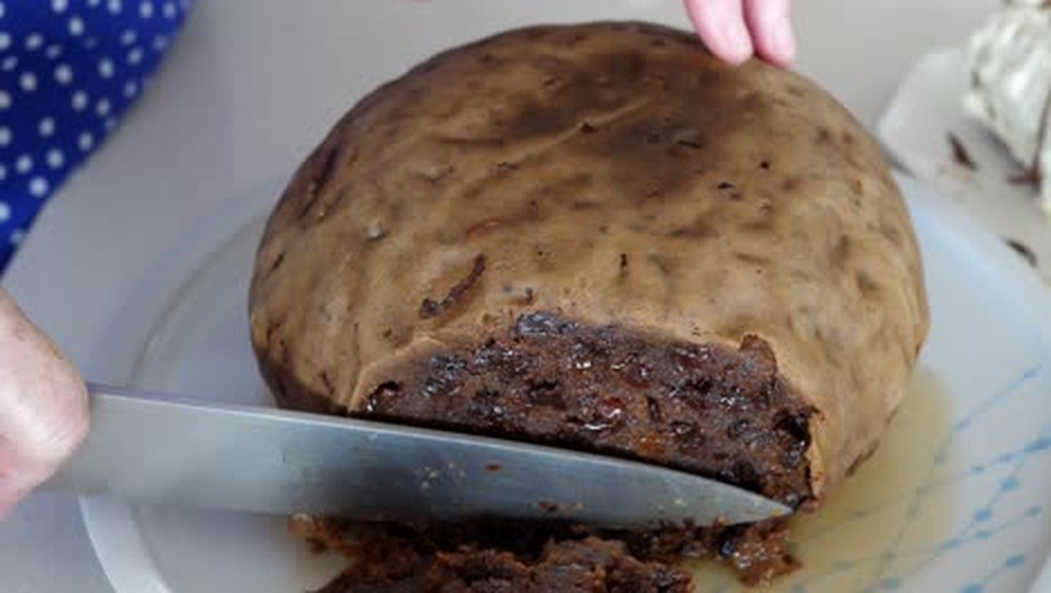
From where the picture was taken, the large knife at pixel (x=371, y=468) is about sixty-three centimetres away.
